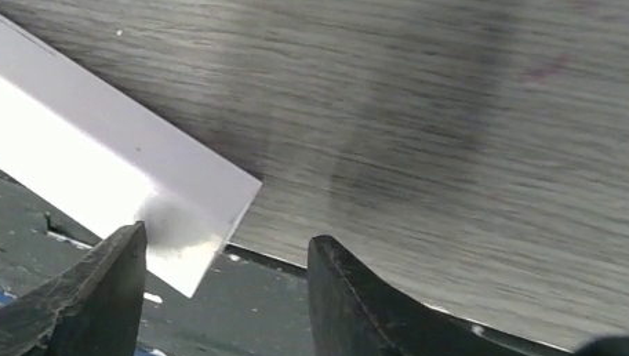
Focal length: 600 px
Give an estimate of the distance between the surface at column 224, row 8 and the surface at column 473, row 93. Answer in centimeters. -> approximately 5.9 centimeters
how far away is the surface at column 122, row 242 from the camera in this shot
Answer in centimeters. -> approximately 12.7 centimeters
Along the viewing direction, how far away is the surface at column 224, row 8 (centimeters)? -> approximately 13.9 centimeters
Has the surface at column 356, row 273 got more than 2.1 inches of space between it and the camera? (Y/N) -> Y
